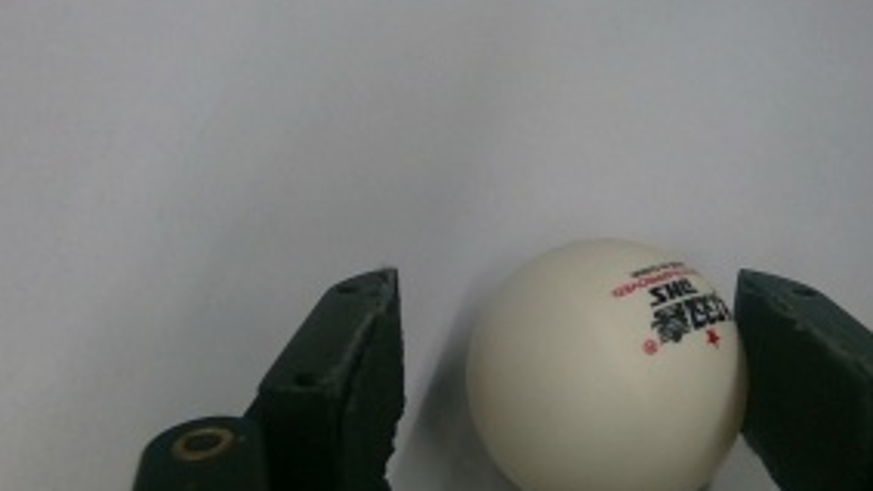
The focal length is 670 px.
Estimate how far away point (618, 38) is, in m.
0.146
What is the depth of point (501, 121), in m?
0.140
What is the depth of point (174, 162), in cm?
14.0
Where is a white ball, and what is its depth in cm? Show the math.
Position in the image: (606, 356)
Edges: (467, 381), (744, 381)
Span in pixels = 744 - 467 = 277 px
Actual span ~ 3.3 cm
Distance = focal length * actual span / span in pixels = 670 * 3.3 / 277 = 8.0 cm
